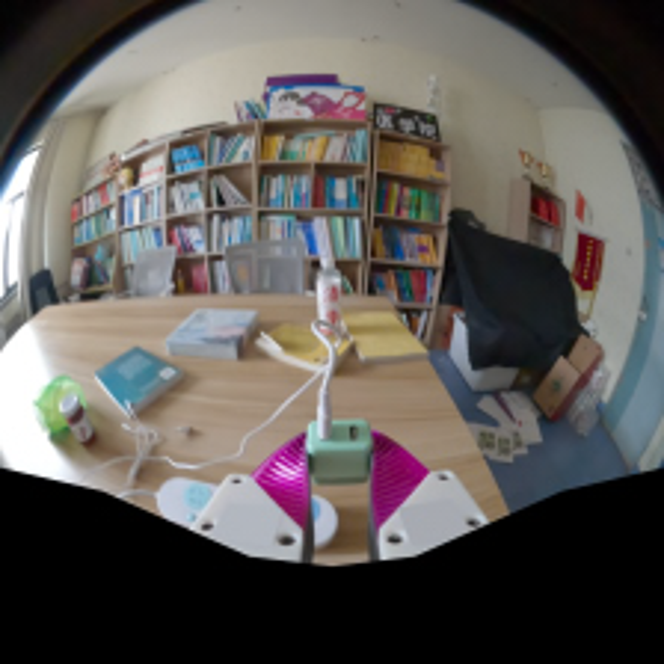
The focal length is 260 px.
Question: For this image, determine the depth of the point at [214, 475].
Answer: The camera sees the point at [214, 475] at a depth of 30.9 cm.

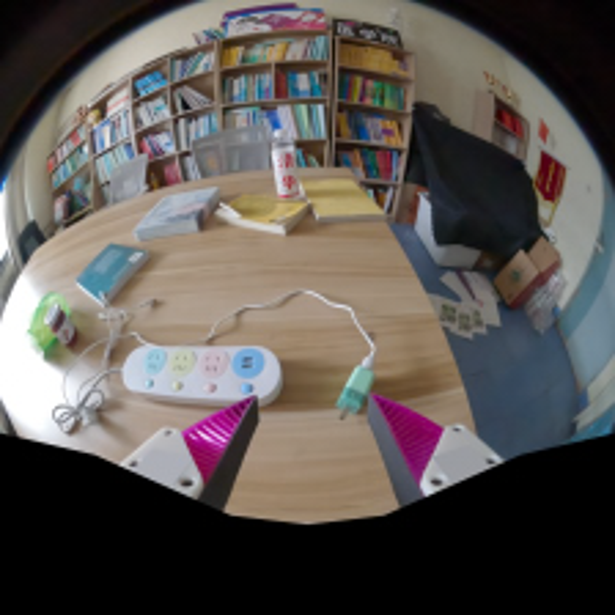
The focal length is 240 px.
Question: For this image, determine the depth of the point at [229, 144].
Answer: The camera sees the point at [229, 144] at a depth of 111.0 cm.

